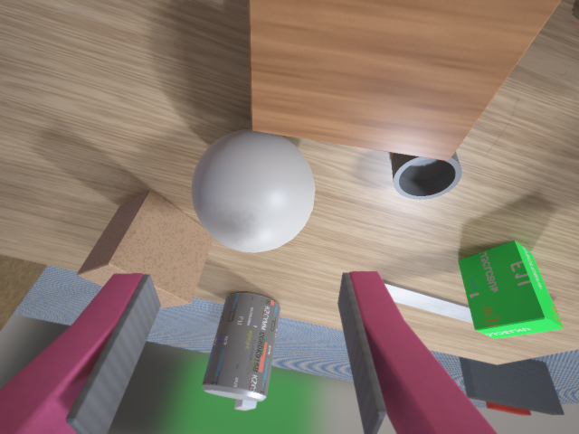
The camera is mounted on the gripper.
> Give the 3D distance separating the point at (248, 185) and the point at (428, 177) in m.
about 0.113 m
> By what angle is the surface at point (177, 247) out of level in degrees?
about 90°
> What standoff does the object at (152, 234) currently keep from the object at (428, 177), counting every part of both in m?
about 0.166 m
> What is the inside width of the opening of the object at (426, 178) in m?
about 0.028 m
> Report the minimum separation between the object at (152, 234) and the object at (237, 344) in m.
about 0.107 m
